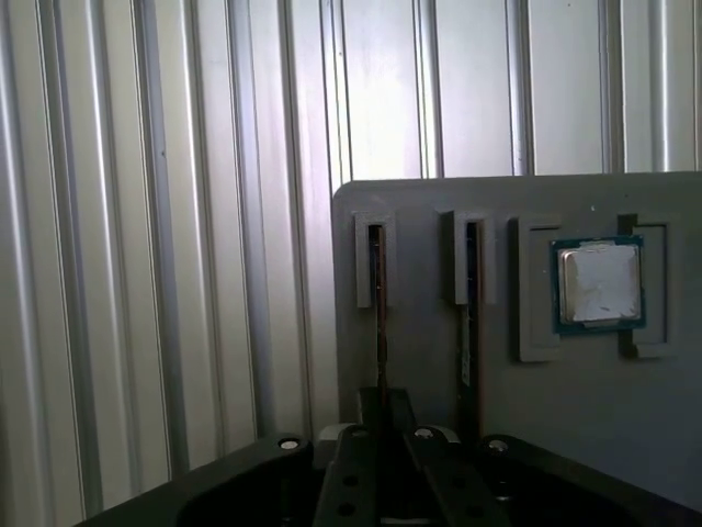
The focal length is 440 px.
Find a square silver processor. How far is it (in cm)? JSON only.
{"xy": [598, 271], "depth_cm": 16.7}
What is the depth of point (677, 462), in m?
0.183
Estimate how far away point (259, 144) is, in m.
0.184
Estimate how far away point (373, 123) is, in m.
0.183
